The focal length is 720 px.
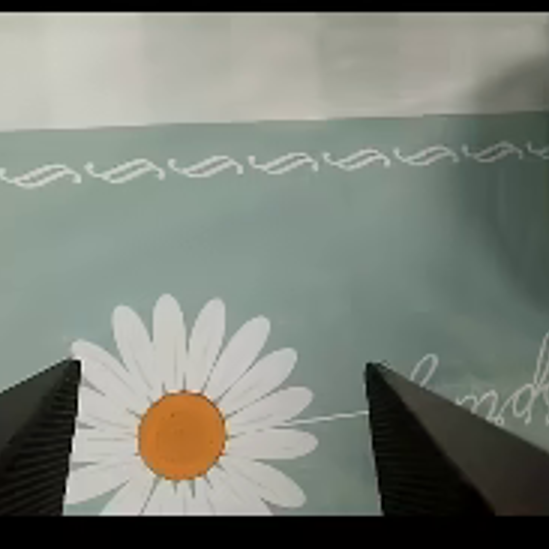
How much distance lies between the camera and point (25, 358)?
0.287 metres

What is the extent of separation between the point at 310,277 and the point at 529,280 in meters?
0.113

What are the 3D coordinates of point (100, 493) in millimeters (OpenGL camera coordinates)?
(-72, -91, -296)

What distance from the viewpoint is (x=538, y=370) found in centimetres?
35.9

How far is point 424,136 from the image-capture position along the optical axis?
0.341m

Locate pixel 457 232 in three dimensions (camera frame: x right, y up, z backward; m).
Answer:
(0.086, 0.020, -0.346)

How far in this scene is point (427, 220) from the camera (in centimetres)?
34.1

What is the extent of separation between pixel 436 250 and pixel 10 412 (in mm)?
274

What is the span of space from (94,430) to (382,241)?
0.153m

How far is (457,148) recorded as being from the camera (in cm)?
34.6

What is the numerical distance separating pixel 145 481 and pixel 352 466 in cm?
9.4

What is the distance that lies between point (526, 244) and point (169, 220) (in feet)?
0.574

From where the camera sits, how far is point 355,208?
331 mm

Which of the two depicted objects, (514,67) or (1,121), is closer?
(1,121)

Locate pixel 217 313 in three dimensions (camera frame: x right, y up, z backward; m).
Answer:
(-0.025, -0.017, -0.311)

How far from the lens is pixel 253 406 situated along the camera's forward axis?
1.035ft

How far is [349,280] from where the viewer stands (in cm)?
33.0

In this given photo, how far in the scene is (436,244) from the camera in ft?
1.125

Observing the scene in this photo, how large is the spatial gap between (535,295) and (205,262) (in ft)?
0.541

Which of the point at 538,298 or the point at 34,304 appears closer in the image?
the point at 34,304
